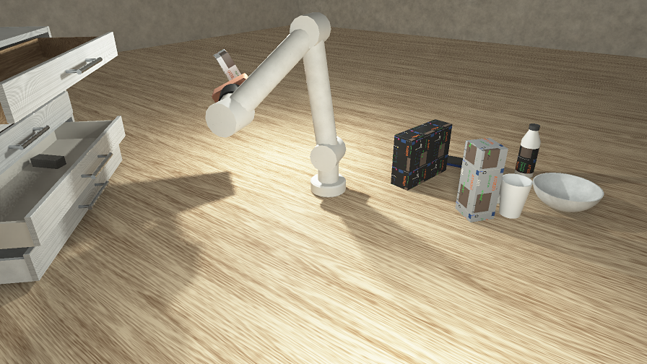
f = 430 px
The distance between the camera and the bowl at column 567, row 191 comes out to 123.9 cm.
The camera is separated from the surface at column 502, row 209 by 114.6 cm.
The segment joining the box at column 480, row 179 and the bottle at column 528, row 152 has a length of 35.4 cm.
The box at column 480, row 179 lies at roughly 106.8 cm from the camera.
The estimated distance from the surface at column 278, row 66 to the cup at column 513, row 194 is 67.0 cm.
The real-world distance between the bowl at column 567, row 191 and the surface at column 239, row 99 is approximately 95.2 cm.
Relative to the camera, the bottle at column 528, row 152 sits at a depth of 131.7 cm.
The camera is separated from the cup at column 513, row 194 by 110.2 cm.
